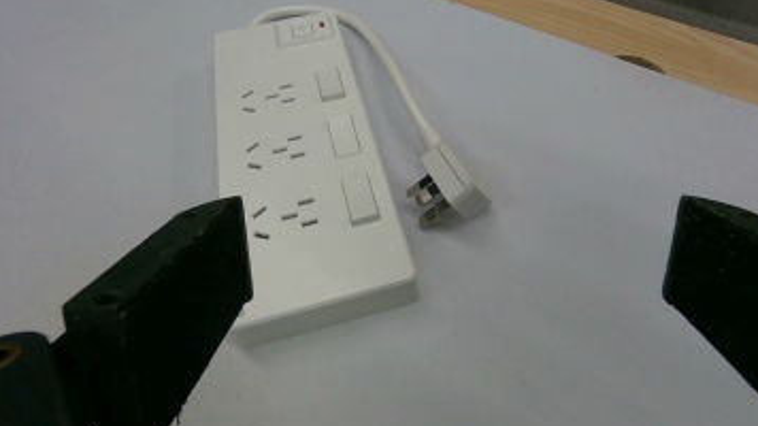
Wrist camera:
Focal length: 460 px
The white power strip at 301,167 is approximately 8.3 centimeters in width.
